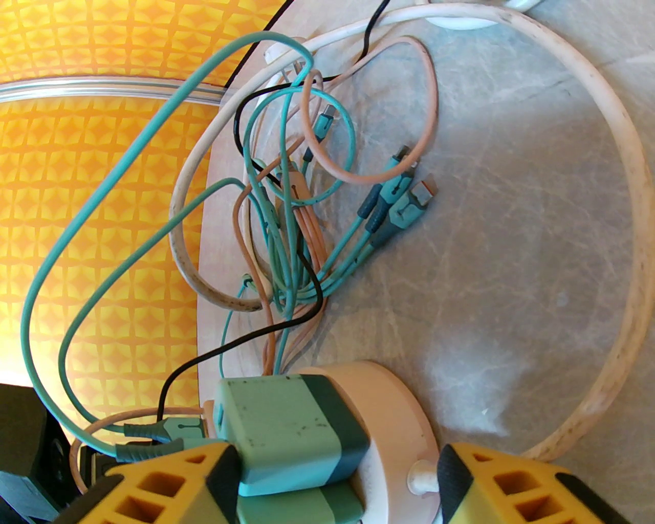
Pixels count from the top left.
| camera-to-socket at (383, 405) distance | 11.9cm |
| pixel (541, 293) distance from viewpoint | 8.7cm |
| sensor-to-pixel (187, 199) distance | 62.5cm |
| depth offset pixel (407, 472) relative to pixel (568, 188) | 2.7cm |
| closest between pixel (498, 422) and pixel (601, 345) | pixel (601, 345) |
